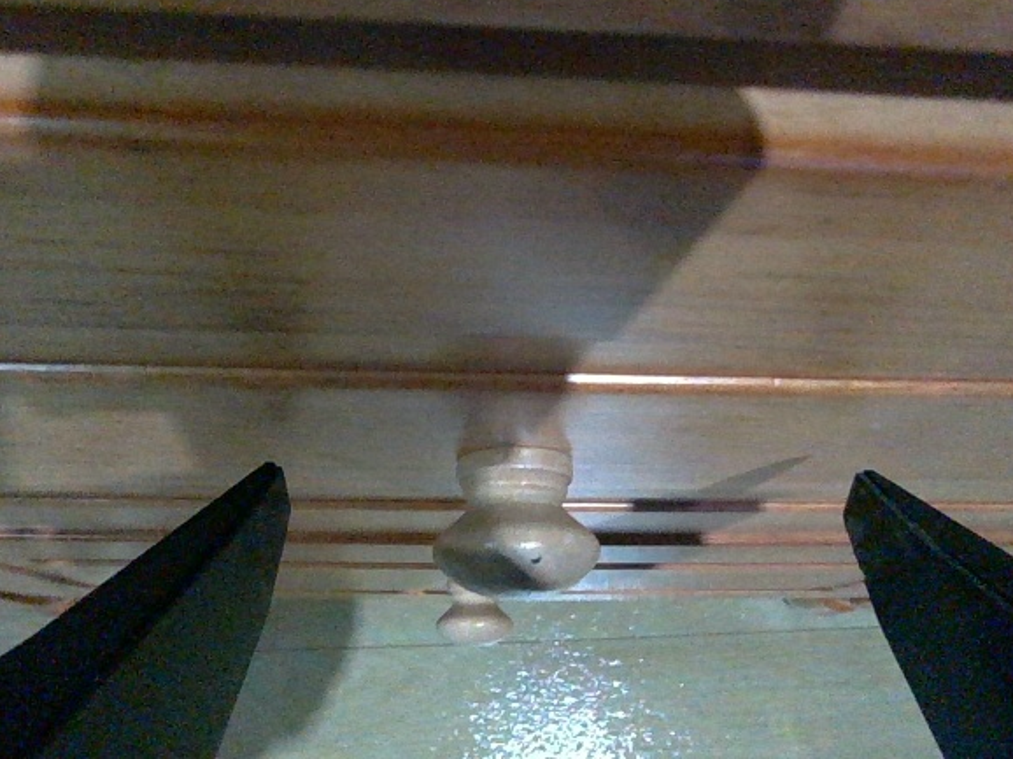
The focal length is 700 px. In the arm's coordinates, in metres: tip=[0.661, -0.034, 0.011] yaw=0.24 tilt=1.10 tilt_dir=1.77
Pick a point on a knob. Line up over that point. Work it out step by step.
Knob: at (517, 526)
Spot straight below the gripper: (563, 495)
Offset right in the picture ≈ -0.008 m
Offset up in the picture ≈ -0.006 m
Picture right, in the arm's axes = (cos(yaw), sin(yaw)) = (cos(0.24), sin(0.24)) = (0.971, 0.238)
Picture up, in the arm's axes = (-sin(yaw), cos(yaw)) = (-0.238, 0.971)
Move = offset right · picture right + offset up · picture up = -0.008 · (0.971, 0.238) + (-0.006) · (-0.238, 0.971) = (-0.006, -0.008) m
Target = tip + move = (0.661, -0.034) + (-0.006, -0.008) = (0.655, -0.042) m
Length of the move = √((-0.006)² + (-0.008)²) = 0.010 m
Lined up before the move (within 0.02 m)? 0.010 < 0.02, so yes
